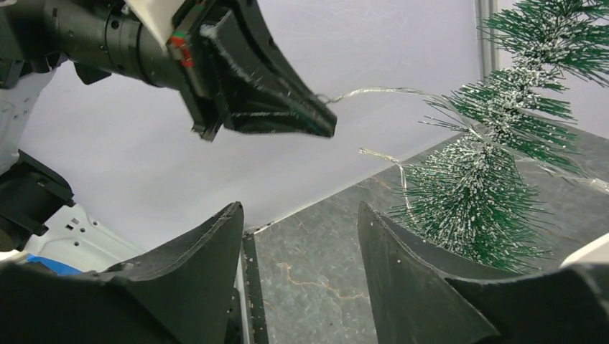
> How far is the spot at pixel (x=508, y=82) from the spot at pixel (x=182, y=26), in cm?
17.7 cm or so.
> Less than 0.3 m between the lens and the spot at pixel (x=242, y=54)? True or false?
True.
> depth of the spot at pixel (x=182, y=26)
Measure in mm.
Maybe 167 mm.
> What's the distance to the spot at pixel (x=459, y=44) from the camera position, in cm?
About 71.0 cm.
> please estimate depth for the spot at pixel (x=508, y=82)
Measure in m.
Maybe 0.163 m.
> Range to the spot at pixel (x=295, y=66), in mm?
649 mm or so.
